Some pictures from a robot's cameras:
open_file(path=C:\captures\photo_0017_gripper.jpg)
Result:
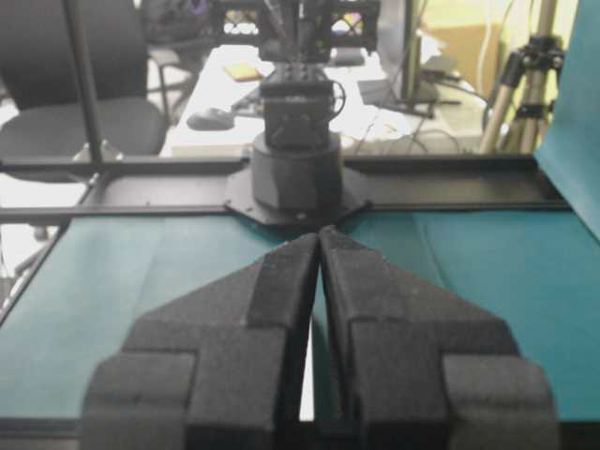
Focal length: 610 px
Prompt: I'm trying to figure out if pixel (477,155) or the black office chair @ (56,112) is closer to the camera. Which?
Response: pixel (477,155)

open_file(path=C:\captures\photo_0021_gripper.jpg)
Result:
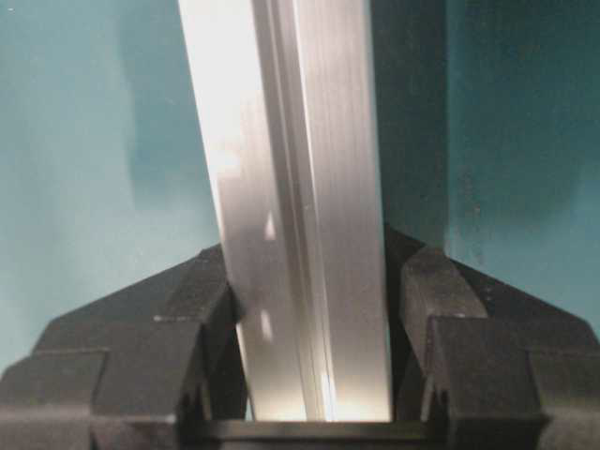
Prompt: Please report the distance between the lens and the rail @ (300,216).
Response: 0.114 m

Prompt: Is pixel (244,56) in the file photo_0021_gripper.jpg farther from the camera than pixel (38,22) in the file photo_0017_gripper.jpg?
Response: no

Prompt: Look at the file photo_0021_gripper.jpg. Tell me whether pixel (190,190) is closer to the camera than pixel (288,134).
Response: no

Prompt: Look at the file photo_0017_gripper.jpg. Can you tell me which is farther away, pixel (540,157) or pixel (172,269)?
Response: pixel (540,157)

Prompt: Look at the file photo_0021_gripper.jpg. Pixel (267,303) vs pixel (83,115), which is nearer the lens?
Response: pixel (267,303)

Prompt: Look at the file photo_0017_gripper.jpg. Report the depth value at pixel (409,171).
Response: 0.910 m

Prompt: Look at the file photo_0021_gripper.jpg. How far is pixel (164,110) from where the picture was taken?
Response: 0.157 m

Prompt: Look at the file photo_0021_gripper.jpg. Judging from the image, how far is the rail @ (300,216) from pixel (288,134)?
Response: 0.016 m

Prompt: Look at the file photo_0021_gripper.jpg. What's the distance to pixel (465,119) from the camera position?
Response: 0.156 m

